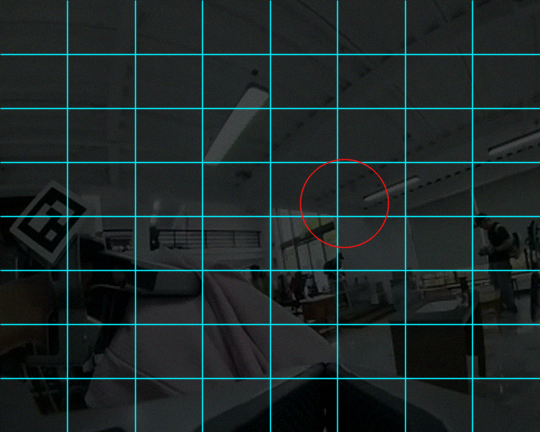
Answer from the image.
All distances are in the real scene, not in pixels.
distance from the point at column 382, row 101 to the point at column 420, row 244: 3.16 metres
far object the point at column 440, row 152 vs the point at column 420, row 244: the point at column 420, row 244
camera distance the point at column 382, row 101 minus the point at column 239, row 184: -1.70 metres
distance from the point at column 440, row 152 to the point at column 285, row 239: 3.78 metres
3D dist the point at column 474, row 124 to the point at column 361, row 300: 4.16 metres
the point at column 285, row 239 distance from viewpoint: 5.42 metres
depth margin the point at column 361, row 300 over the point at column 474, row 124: 2.26 metres
